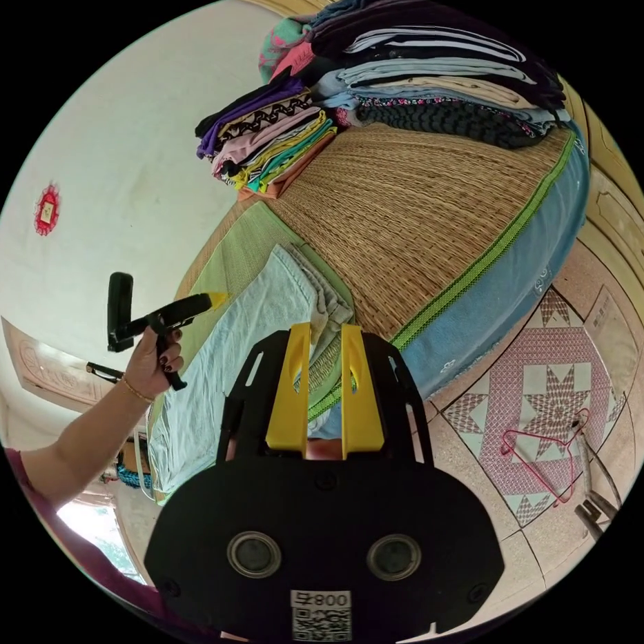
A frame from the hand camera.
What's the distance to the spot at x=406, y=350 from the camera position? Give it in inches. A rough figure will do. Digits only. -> 9
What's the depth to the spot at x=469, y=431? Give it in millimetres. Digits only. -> 598
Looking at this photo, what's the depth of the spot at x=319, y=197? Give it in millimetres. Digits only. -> 461
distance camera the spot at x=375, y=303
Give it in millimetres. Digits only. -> 255
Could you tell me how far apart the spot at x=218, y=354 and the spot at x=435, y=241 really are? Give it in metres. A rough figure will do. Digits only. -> 0.55
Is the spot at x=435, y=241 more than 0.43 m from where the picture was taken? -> No
